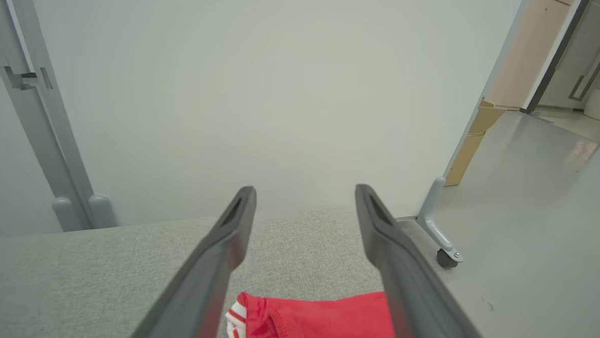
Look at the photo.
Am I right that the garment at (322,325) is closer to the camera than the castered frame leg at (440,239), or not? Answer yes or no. Yes.
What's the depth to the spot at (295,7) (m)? 0.463 m.
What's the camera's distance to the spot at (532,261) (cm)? 94.1 cm.
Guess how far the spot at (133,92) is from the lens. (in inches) 17.8 in.
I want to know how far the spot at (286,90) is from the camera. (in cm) 53.4 cm.
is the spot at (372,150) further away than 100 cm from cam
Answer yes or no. No.
